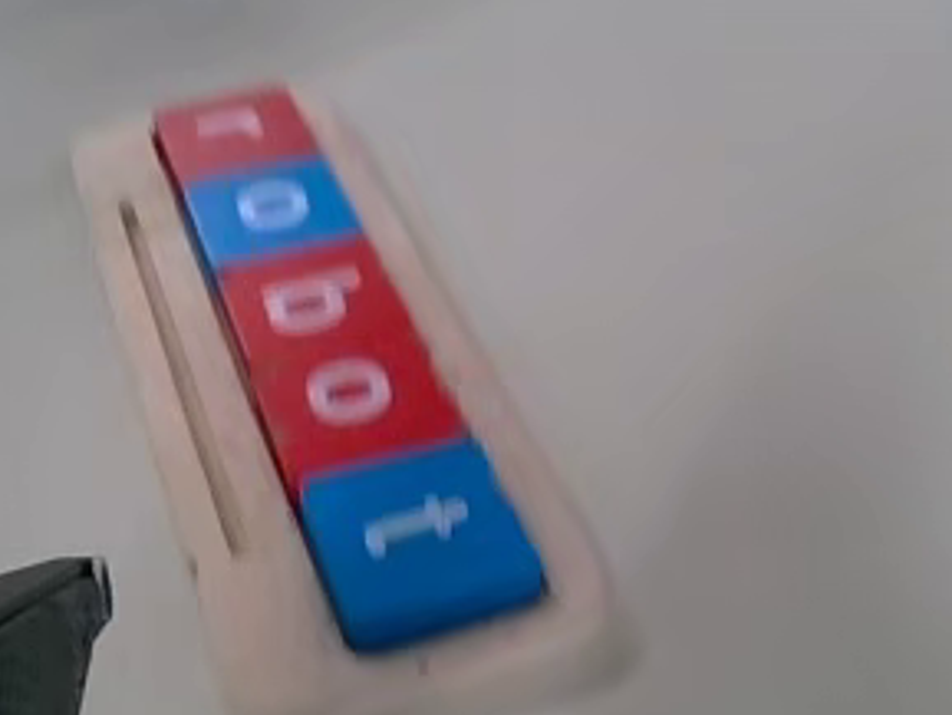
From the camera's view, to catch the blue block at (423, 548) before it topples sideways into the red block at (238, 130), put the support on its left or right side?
left
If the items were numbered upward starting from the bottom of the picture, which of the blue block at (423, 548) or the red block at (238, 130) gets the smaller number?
the blue block
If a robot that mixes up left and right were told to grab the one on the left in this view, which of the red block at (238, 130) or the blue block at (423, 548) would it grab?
the blue block
